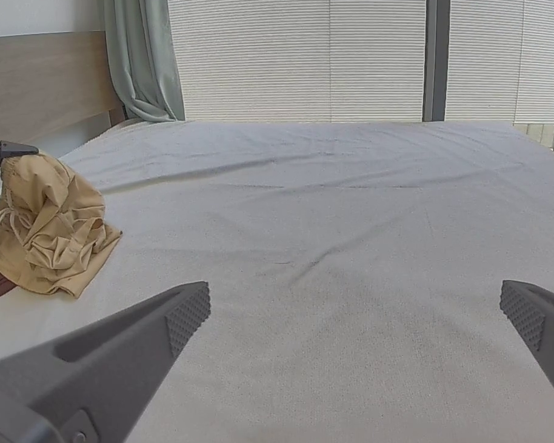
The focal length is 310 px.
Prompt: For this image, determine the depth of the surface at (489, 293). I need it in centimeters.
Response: 43.0 centimeters.

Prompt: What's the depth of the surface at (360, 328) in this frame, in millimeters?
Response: 441 millimeters.

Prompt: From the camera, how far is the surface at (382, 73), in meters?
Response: 1.343 meters.

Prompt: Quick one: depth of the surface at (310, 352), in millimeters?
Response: 425 millimeters.

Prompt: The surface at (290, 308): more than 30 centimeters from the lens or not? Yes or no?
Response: Yes.

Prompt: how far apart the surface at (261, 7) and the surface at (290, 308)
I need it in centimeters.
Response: 139.1 centimeters.

